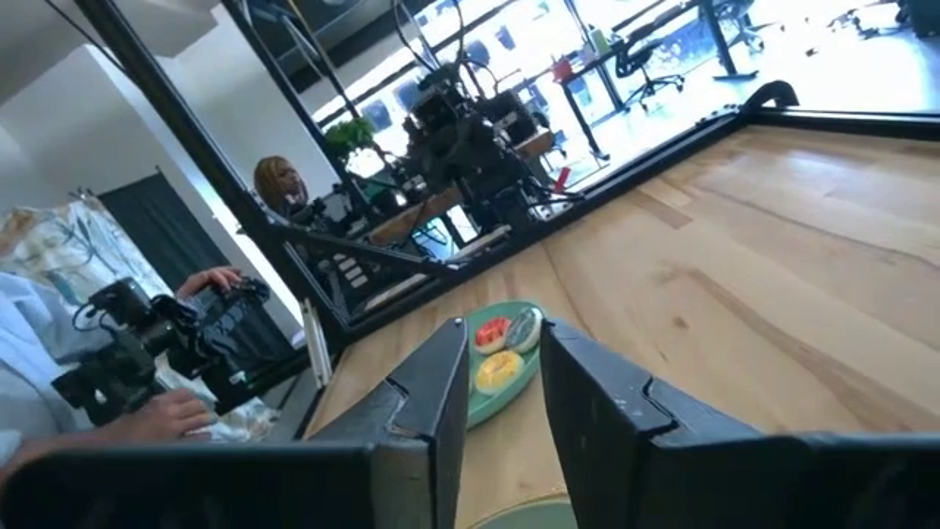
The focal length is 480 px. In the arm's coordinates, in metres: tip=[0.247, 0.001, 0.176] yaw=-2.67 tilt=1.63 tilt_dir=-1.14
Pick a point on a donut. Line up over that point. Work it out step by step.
Donut: at (501, 368)
Where the gripper would land: below the image
Offset right in the image ~ -0.073 m
Offset up in the image ~ 0.304 m
Image right, in the arm's axes = (cos(yaw), sin(yaw)) = (cos(-2.67), sin(-2.67)) = (-0.891, -0.454)
Image up, in the arm's axes = (-sin(yaw), cos(yaw)) = (0.454, -0.891)
Move = offset right * image right + offset up * image up = -0.073 * (-0.891, -0.454) + 0.304 * (0.454, -0.891) = (0.203, -0.238) m
Target = tip + move = (0.247, 0.001) + (0.203, -0.238) = (0.450, -0.237) m
Distance to move = sqrt(0.203**2 + (-0.238)**2) = 0.313 m
Lined up before the move (within 0.02 m)? 0.313 >= 0.02, so no
